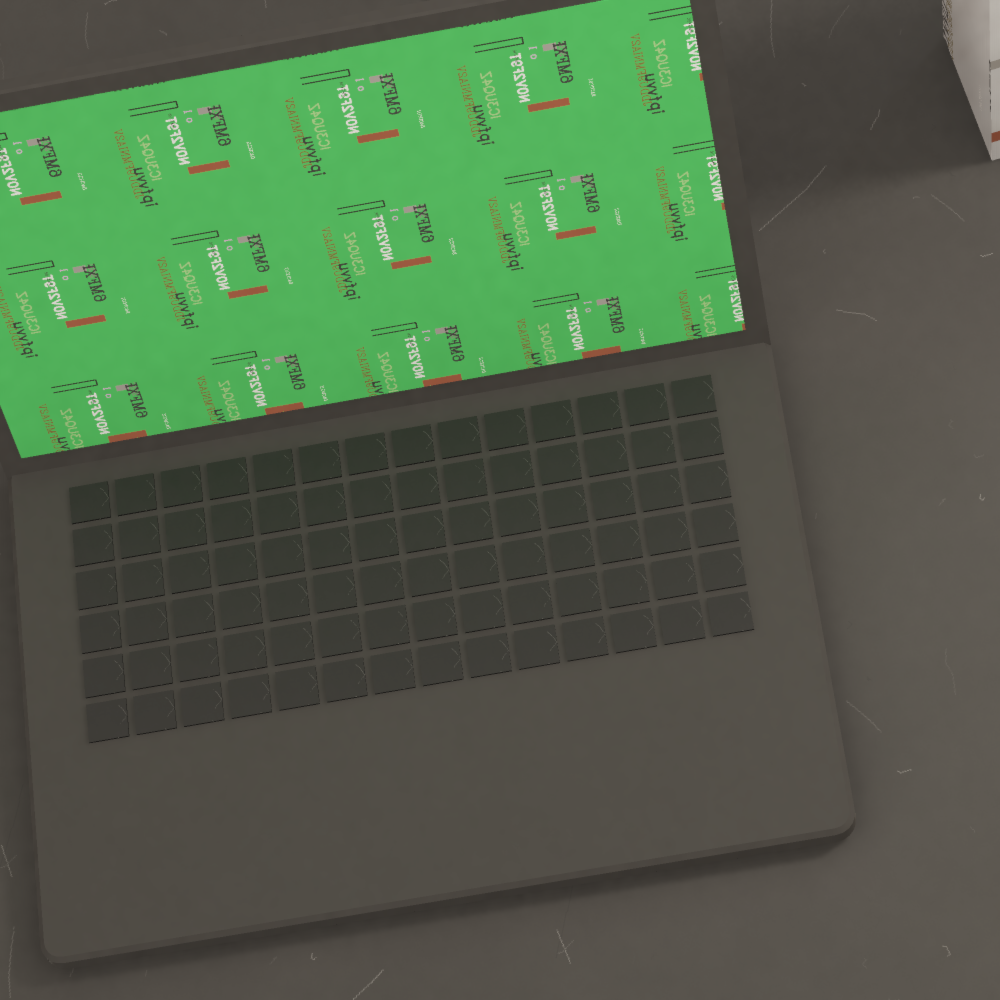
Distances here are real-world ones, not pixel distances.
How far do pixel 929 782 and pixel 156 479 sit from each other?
334mm

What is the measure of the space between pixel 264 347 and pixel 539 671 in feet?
0.552

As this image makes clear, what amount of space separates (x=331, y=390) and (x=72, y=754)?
0.177 meters

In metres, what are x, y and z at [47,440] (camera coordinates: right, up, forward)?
(-0.182, 0.024, 1.360)

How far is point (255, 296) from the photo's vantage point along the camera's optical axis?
4.307ft

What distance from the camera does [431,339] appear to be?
1336mm

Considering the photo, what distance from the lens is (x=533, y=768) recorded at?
1291 millimetres

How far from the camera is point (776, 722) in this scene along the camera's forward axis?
1.284 m

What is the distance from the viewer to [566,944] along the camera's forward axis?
1.273 meters

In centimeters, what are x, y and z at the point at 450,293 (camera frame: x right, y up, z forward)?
(-1.9, 8.1, 131.9)

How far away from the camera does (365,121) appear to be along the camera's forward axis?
1254 millimetres

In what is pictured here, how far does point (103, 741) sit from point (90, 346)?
15.5 cm

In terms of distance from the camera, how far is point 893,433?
134.0 centimetres

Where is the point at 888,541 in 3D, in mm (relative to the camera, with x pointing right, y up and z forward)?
(152, -16, 1321)

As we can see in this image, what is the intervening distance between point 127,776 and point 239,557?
0.099 m

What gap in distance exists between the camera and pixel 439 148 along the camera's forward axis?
1.266 metres

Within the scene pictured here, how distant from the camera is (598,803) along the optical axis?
50.44 inches

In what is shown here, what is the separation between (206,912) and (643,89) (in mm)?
352
